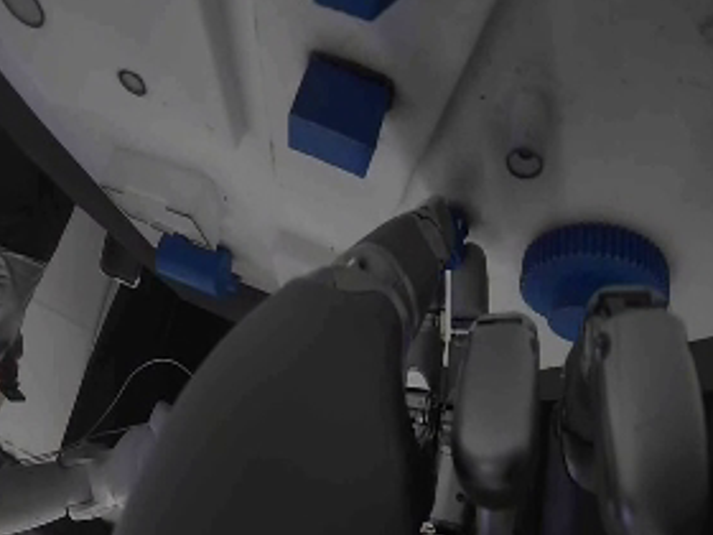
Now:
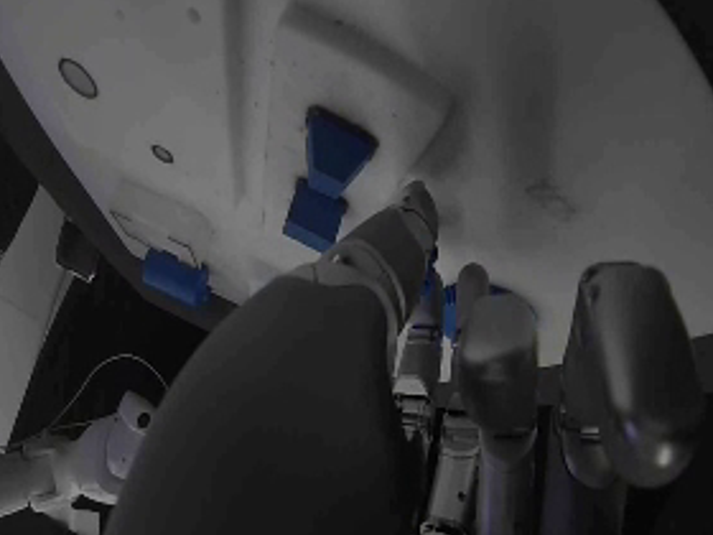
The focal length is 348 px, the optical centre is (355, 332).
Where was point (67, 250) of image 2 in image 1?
[111, 258]
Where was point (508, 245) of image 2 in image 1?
[655, 151]
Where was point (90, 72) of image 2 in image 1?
out of view
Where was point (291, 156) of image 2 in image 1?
[293, 6]
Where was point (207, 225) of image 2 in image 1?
[214, 189]
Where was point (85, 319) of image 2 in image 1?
[132, 325]
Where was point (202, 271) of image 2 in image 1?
[220, 254]
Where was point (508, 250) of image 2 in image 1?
[653, 161]
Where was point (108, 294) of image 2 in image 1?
[154, 299]
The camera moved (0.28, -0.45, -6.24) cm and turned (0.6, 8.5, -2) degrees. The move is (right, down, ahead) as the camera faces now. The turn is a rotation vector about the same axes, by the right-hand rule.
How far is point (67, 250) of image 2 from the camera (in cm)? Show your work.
Same point in image 1: (111, 258)
Lens distortion: too large to triangulate
Depth by eye ≈ 128.9 cm
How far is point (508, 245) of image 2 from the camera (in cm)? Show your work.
Same point in image 1: (655, 151)
Lens distortion: too large to triangulate
Depth by eye ≈ 13.9 cm
